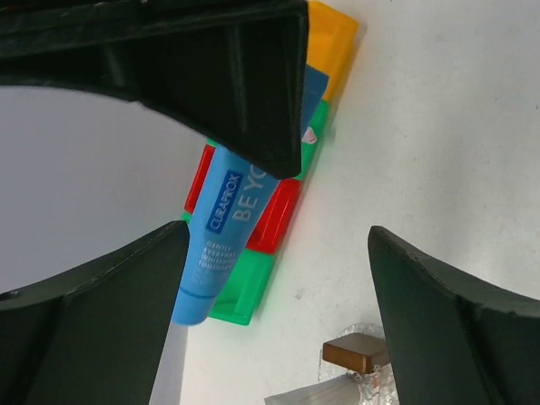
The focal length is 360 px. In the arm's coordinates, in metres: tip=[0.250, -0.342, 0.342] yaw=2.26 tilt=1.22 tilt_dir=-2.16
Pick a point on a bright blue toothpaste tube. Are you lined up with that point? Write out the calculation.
Bright blue toothpaste tube: at (239, 189)
Spot straight below the gripper: (471, 260)
Error right in the picture ≈ -0.023 m
Error up in the picture ≈ 0.021 m
Picture right, in the arm's axes = (cos(yaw), sin(yaw)) = (cos(2.26), sin(2.26)) = (-0.636, 0.772)
Picture up, in the arm's axes = (-sin(yaw), cos(yaw)) = (-0.772, -0.636)
Move = error right × picture right + error up × picture up = -0.023 × (-0.636, 0.772) + 0.021 × (-0.772, -0.636) = (-0.002, -0.031) m
Target = tip + move = (0.250, -0.342) + (-0.002, -0.031) = (0.248, -0.373) m
Distance to move = √((-0.002)² + (-0.031)²) = 0.031 m
Lined up (within 0.02 m)? 0.031 ≥ 0.02, so no
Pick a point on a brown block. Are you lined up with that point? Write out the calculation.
Brown block: at (358, 352)
Spot straight below the gripper: (471, 260)
Error right in the picture ≈ -0.104 m
Error up in the picture ≈ -0.097 m
Picture right, in the arm's axes = (cos(yaw), sin(yaw)) = (cos(2.26), sin(2.26)) = (-0.636, 0.772)
Picture up, in the arm's axes = (-sin(yaw), cos(yaw)) = (-0.772, -0.636)
Move = error right × picture right + error up × picture up = -0.104 × (-0.636, 0.772) + (-0.097) × (-0.772, -0.636) = (0.141, -0.019) m
Target = tip + move = (0.250, -0.342) + (0.141, -0.019) = (0.391, -0.361) m
Distance to move = √(0.141² + (-0.019)²) = 0.142 m
Lined up (within 0.02 m)? 0.142 ≥ 0.02, so no
